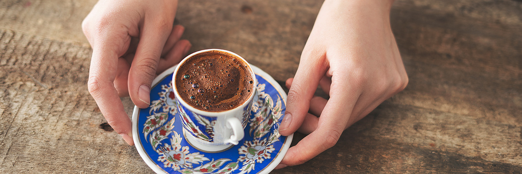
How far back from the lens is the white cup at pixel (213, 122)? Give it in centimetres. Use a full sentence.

Along the camera's viewing axis, the white cup at pixel (213, 122) is 22.7 centimetres out.

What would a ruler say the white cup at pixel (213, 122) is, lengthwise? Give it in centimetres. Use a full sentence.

The longest side of the white cup at pixel (213, 122) is approximately 7.2 centimetres.

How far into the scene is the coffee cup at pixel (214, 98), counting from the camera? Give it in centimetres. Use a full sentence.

In this image, the depth of the coffee cup at pixel (214, 98) is roughly 23.2 centimetres.

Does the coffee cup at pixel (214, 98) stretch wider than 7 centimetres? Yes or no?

No.

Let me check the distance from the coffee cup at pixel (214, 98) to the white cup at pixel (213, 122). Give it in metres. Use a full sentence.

The coffee cup at pixel (214, 98) and the white cup at pixel (213, 122) sit about 0.017 metres from each other.

